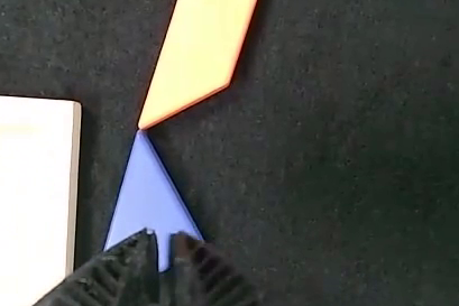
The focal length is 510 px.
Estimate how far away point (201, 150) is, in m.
0.195
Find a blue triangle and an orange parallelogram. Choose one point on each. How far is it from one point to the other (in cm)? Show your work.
Blue triangle: at (148, 203), depth ≈ 19.3 cm
Orange parallelogram: at (213, 9), depth ≈ 18.6 cm
Offset across the image ≈ 7.5 cm
Depth offset = 19.3 - 18.6 = 0.7 cm
Straight-line distance = √(offset across the image² + depth offset²) = √(7.5² + 0.7²) = 7.5 cm
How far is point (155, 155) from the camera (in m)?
0.193
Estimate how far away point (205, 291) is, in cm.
10.9
